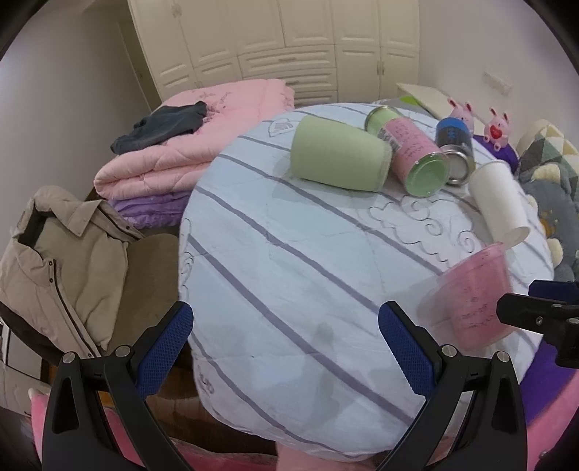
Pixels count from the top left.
Which is nearer in depth, pixel (421,281) or pixel (332,123)? pixel (421,281)
distance from camera to pixel (134,118)? 229.2 cm
Camera-to-pixel (284,195) range? 25.9 cm
Give the depth of pixel (306,186) relative to the camera. 26.4 cm
What's the depth to pixel (356,408)? 11.9 cm
From the camera, how far is pixel (407,210)? 22.7 cm
How far do you reckon pixel (407,210) is from pixel (332,123)? 12.7 cm
